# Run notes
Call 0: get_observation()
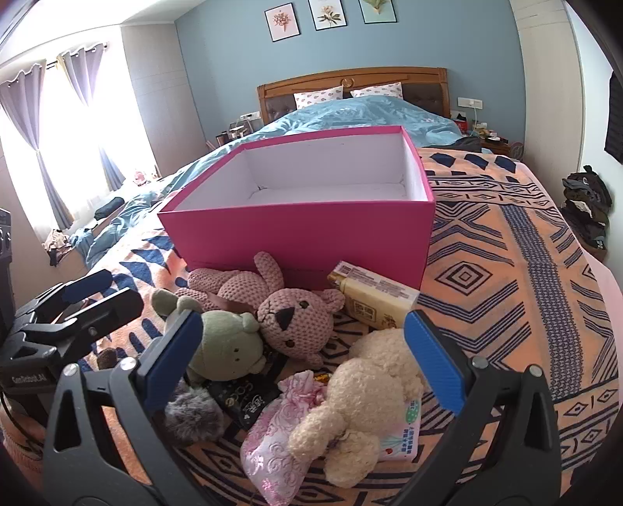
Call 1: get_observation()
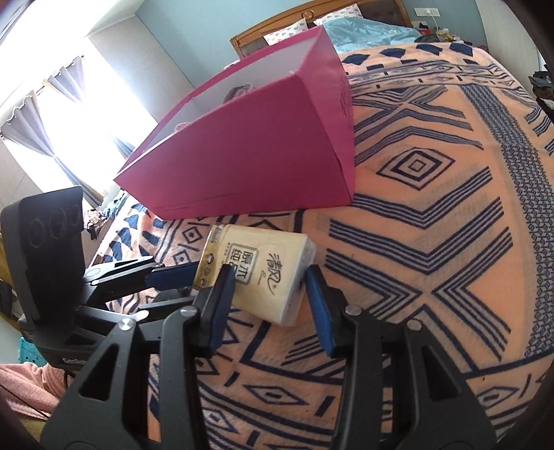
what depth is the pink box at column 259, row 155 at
13.8 centimeters from the camera.
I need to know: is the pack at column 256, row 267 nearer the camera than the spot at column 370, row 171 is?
Yes.
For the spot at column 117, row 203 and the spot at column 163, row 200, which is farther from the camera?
Farther: the spot at column 117, row 203
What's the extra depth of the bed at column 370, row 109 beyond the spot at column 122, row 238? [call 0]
About 91.4 centimeters.
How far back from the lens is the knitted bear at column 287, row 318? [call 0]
Somewhere near 16.1 centimeters.
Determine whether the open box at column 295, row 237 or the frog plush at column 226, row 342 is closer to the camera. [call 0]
The frog plush sits closer.
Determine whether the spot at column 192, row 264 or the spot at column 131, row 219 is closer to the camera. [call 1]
The spot at column 192, row 264 is the nearer one.
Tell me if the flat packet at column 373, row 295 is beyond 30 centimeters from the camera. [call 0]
No.
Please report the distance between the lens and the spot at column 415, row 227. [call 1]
11.7 centimeters from the camera.
